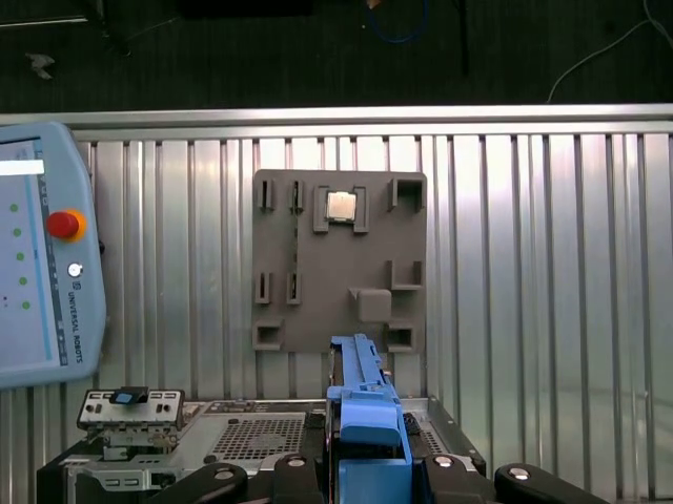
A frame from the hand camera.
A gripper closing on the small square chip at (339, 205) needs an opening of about 3.4 cm.
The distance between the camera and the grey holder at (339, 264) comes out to 49.5 cm.
